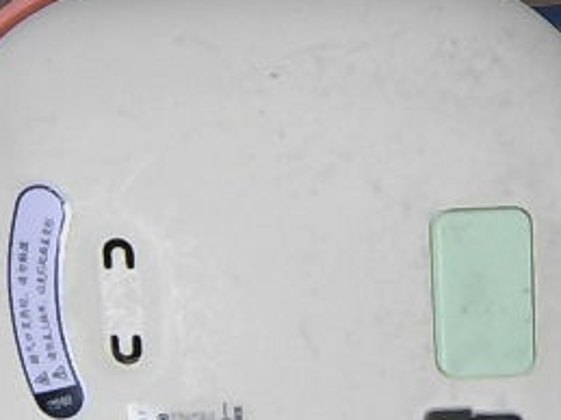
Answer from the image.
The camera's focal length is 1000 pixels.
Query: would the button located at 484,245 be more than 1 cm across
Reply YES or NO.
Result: YES
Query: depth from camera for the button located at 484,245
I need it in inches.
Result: 9.9 in
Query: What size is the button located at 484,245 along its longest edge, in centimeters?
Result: 4.4 cm
